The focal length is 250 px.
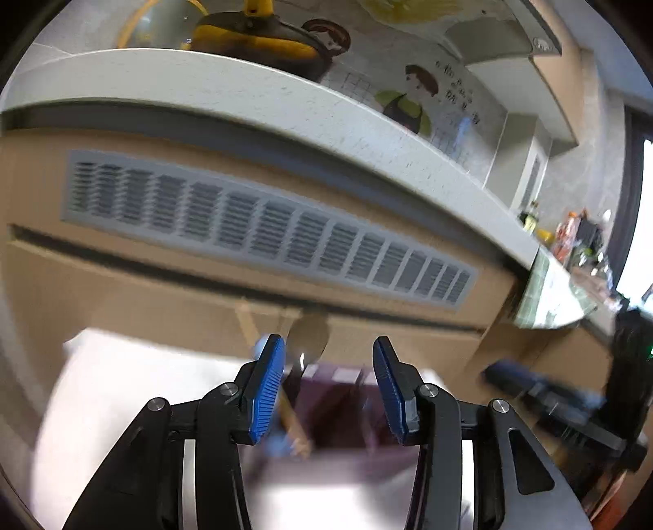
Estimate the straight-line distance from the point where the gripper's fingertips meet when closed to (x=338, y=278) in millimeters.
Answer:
157

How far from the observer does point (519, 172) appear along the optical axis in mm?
786

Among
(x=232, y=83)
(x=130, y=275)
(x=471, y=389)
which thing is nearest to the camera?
(x=232, y=83)

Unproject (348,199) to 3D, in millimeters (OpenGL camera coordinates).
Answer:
(21, 76, -245)

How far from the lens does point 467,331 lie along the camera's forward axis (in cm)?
43.6

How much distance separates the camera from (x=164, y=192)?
187 millimetres

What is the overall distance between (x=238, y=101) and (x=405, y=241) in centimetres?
23.3

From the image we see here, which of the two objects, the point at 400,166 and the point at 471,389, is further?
the point at 471,389

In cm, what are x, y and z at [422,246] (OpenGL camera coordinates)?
(11.9, 3.6, -29.9)

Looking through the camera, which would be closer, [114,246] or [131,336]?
[114,246]

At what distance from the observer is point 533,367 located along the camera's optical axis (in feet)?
1.97

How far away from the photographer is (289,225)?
9.44 inches

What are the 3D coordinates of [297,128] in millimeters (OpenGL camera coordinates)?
(-25, 120, -179)

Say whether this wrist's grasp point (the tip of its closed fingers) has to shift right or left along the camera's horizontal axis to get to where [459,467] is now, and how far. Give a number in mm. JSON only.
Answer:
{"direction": "right", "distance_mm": 33}

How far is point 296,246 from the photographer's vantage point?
252 mm

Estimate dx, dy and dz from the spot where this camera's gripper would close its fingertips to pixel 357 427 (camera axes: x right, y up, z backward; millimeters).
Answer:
(25, -94, -51)

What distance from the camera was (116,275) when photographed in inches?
8.08

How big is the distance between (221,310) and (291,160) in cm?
17.7

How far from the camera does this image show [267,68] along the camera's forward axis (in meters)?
0.15

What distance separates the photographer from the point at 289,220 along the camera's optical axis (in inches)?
9.35

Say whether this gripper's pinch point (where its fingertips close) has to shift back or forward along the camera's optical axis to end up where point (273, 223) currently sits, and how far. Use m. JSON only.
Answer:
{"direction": "forward", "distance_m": 0.104}

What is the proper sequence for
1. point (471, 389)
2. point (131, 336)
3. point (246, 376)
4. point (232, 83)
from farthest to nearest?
point (471, 389)
point (131, 336)
point (232, 83)
point (246, 376)

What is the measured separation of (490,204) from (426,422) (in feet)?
1.03

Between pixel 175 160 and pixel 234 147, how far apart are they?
5.7 centimetres

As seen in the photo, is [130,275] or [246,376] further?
[130,275]

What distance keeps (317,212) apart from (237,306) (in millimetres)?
136

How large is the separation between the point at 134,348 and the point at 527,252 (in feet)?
2.08
